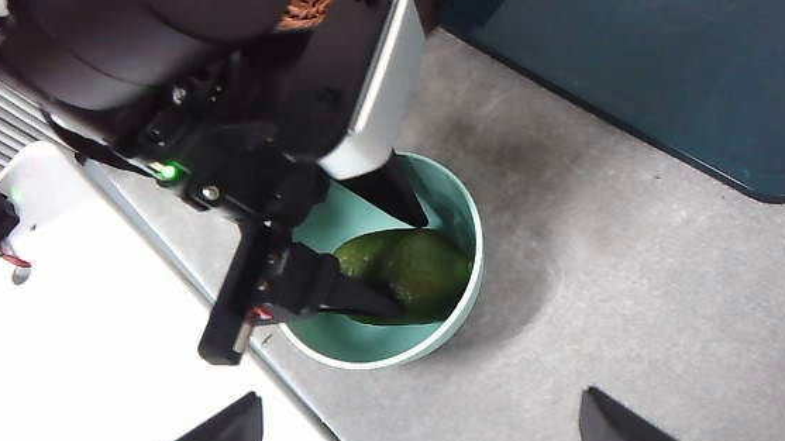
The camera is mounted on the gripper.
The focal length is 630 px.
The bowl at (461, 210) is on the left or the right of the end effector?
right

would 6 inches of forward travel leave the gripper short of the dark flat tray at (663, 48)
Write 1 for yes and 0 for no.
1

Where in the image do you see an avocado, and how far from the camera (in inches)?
(402, 275), 13 inches

